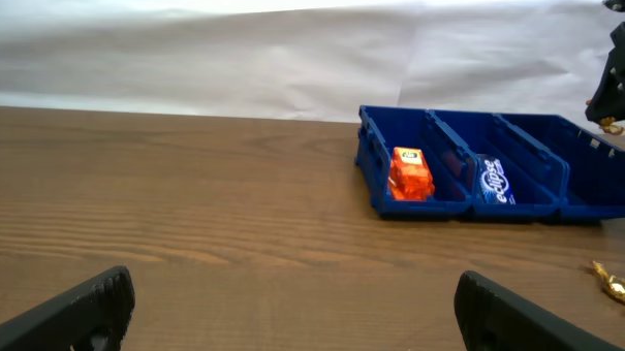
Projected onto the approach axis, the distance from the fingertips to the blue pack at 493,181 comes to 30 centimeters.
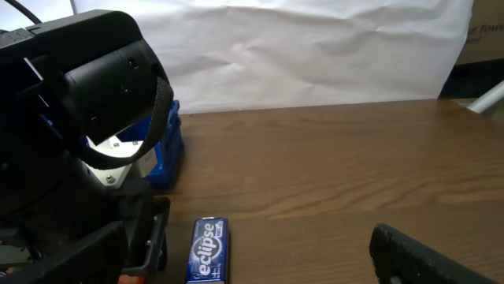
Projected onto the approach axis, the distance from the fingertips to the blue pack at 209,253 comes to 10 centimeters.
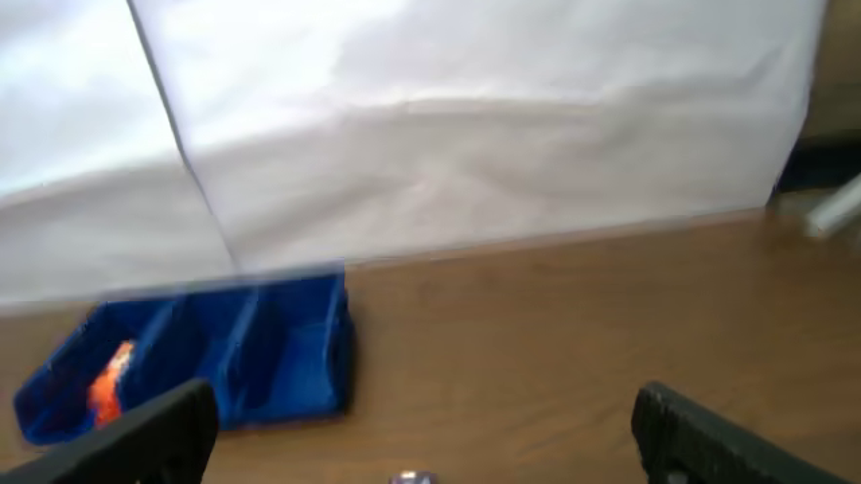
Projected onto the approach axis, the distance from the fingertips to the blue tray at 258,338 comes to 29 centimeters.
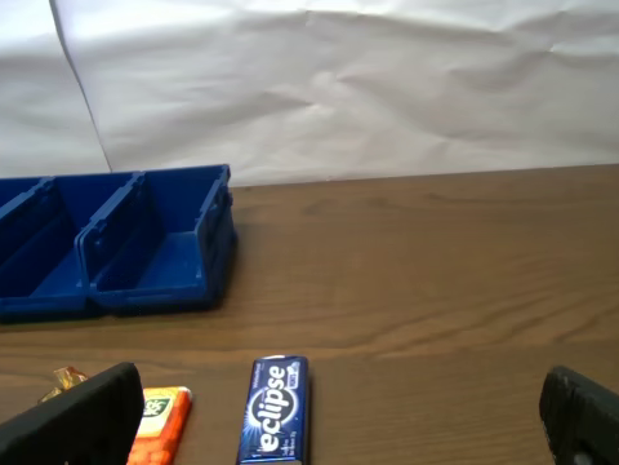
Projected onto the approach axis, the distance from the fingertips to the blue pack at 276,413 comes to 10 centimeters.
